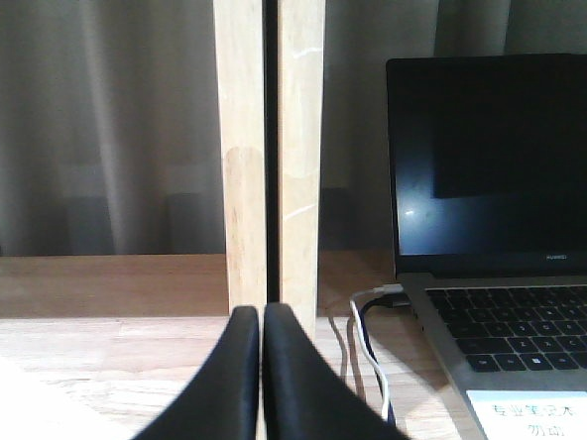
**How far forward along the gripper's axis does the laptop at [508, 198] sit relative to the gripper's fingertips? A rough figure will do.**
Close to 0.33 metres.

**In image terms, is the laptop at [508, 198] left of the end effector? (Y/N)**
N

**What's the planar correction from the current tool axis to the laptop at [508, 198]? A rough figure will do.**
It's 0.24 metres right and 0.08 metres down in the gripper's frame.

